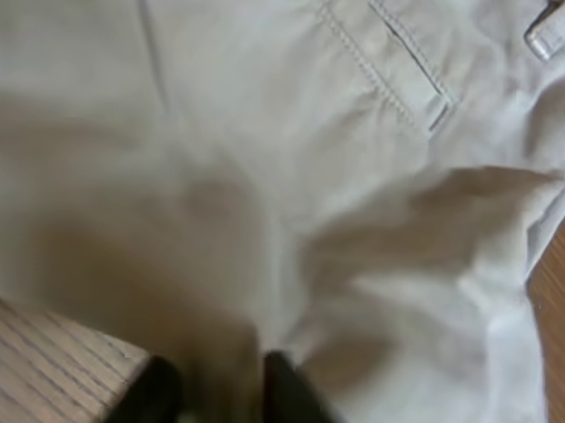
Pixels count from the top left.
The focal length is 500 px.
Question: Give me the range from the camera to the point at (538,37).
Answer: Measured from the camera, the point at (538,37) is 216 mm away.

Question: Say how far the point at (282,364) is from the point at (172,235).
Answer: The straight-line distance between the point at (282,364) and the point at (172,235) is 107 mm.

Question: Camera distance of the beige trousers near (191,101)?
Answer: Looking through the camera, the beige trousers near (191,101) is about 176 mm away.

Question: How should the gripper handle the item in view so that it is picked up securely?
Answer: Pinch a raised fold firmly and lift it slowly.

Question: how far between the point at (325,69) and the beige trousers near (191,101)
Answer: The distance from the point at (325,69) to the beige trousers near (191,101) is 54 mm.

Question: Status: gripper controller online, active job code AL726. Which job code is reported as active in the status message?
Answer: AL726

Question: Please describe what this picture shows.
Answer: A rumpled, light-coloured piece of fabric with stitched seams lies on a brown wooden surface, with blurred dark gripper tips at the bottom edge.

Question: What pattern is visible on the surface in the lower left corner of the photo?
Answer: Wood grain lines

